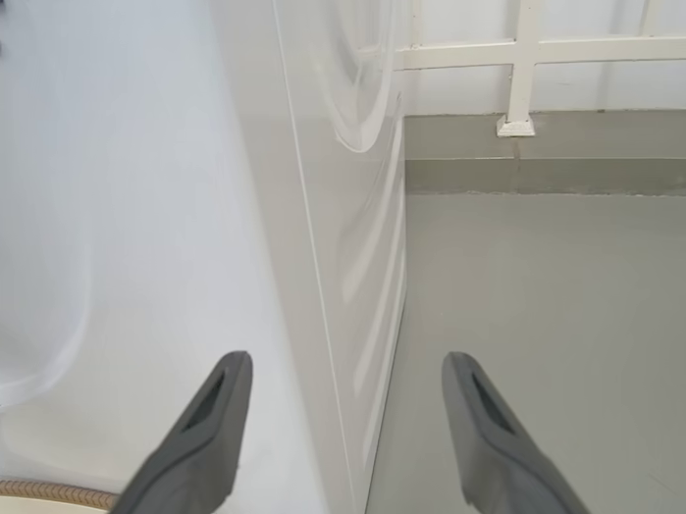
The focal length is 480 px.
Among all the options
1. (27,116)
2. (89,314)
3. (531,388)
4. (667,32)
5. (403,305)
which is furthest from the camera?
(667,32)

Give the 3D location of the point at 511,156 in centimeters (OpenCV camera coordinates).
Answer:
(33.6, -19.7, 99.7)

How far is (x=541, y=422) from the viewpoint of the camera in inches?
21.29

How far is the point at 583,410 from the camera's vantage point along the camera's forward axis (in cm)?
55.1

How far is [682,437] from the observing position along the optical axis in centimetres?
50.5

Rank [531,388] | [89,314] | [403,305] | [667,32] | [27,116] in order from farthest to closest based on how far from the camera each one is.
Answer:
[667,32]
[403,305]
[531,388]
[89,314]
[27,116]

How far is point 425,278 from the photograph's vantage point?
2.629 feet

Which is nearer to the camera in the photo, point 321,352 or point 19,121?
point 19,121

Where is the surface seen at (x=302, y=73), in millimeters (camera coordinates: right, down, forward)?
(-18, -79, 220)

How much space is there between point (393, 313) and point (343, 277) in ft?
0.981

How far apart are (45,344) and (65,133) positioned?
0.493 ft

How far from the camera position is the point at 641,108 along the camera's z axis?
1.140 m

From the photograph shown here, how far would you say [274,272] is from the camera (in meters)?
0.199

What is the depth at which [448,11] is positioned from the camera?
106.8 cm

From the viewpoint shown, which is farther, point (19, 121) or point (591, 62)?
point (591, 62)

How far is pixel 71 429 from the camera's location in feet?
1.006

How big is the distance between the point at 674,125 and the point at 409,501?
3.313ft

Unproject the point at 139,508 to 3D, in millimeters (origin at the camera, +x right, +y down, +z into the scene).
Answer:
(-30, 36, 64)

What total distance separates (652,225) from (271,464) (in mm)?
872

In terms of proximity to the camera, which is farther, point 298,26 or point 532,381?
point 532,381

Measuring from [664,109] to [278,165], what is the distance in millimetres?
1233

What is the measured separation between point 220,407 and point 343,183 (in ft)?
0.783

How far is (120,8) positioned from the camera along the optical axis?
15.0 centimetres
